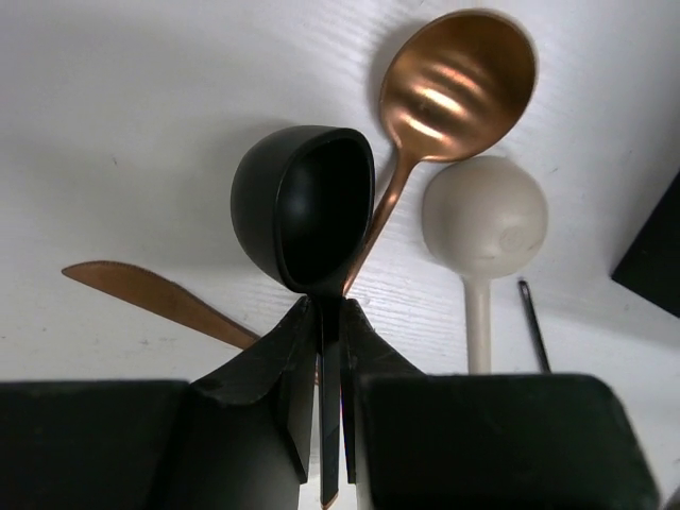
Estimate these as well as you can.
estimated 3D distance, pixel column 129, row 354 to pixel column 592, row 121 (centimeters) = 20.6
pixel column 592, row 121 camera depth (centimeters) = 16.3
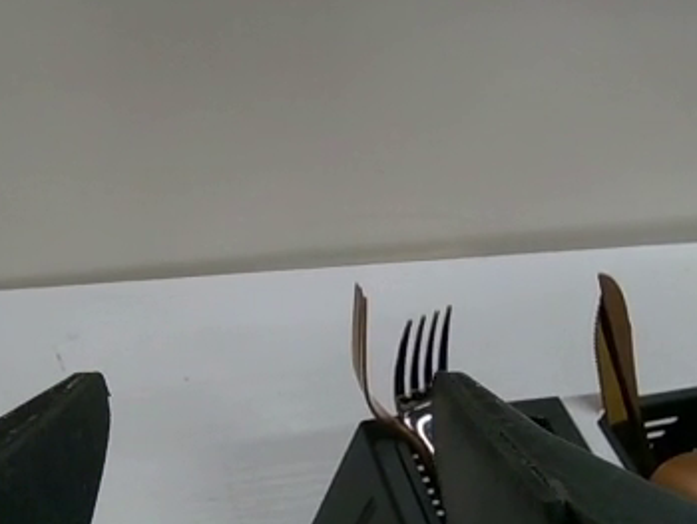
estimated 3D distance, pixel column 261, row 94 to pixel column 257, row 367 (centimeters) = 17.6
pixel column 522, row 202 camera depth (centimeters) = 65.5
